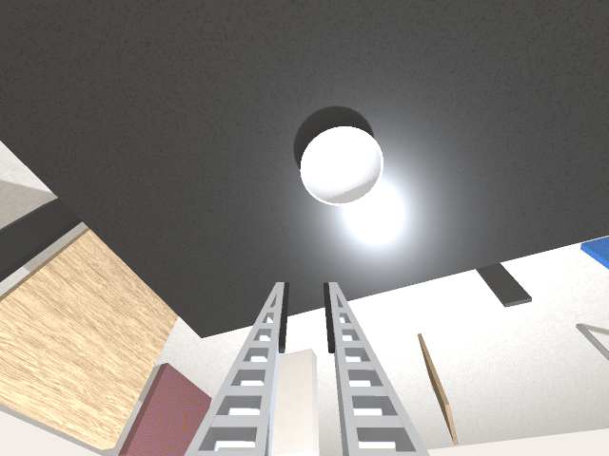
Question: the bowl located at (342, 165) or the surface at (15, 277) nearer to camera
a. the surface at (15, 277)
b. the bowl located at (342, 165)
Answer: b. the bowl located at (342, 165)

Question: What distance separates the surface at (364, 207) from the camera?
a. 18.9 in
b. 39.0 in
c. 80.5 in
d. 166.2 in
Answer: a. 18.9 in

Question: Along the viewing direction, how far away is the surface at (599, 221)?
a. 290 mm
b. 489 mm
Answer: b. 489 mm

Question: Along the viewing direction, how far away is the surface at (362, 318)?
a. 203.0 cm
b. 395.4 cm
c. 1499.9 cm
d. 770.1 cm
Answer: a. 203.0 cm

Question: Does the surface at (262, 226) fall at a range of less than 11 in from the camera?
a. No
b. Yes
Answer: a. No

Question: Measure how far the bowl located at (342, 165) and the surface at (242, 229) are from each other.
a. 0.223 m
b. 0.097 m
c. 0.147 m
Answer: a. 0.223 m

